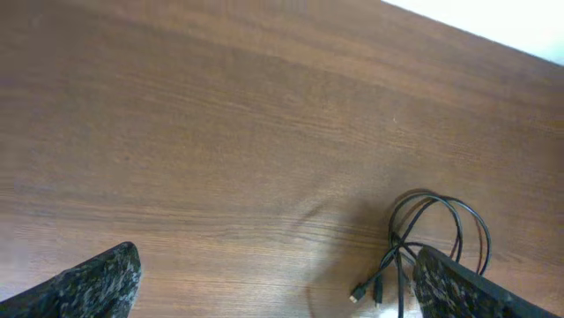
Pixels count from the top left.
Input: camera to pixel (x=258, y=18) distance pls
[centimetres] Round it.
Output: About 43cm
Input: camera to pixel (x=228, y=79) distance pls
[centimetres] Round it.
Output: About 41cm
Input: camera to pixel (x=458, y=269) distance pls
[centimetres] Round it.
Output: About 8cm
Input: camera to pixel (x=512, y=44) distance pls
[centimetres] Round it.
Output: About 57cm
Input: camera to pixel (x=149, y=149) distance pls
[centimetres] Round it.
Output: About 38cm
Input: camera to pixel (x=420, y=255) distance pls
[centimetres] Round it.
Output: About 9cm
